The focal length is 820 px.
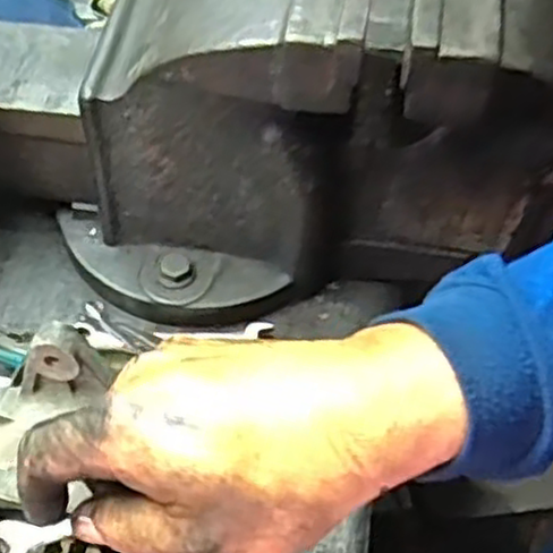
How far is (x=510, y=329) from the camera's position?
28.5 centimetres

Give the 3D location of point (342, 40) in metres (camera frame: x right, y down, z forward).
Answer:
(0.035, -0.130, 0.495)

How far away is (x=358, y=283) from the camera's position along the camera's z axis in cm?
72.6

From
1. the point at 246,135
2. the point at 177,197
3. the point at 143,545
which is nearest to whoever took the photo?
the point at 143,545

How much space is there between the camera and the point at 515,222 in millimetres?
659

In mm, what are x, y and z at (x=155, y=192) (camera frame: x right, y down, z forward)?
(-95, -64, 649)

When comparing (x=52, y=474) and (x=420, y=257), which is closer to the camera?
(x=52, y=474)

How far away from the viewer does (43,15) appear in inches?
33.22

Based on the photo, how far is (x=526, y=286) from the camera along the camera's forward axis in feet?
0.996

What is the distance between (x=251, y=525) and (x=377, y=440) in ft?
0.161

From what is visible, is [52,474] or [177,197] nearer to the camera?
[52,474]

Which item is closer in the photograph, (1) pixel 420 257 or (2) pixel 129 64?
(2) pixel 129 64

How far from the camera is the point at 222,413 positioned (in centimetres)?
26.4

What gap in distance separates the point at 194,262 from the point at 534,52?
29.6 centimetres

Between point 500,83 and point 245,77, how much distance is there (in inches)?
5.79

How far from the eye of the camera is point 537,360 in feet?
0.916

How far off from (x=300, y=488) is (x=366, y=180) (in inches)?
15.86

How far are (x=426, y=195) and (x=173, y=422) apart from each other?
42.5 centimetres

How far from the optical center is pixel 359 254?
2.309 feet

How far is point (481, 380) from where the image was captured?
0.273m

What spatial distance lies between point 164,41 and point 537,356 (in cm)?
38.0

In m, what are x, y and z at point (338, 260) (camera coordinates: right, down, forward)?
(0.049, -0.012, 0.705)

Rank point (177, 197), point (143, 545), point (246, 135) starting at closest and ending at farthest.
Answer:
point (143, 545) → point (246, 135) → point (177, 197)
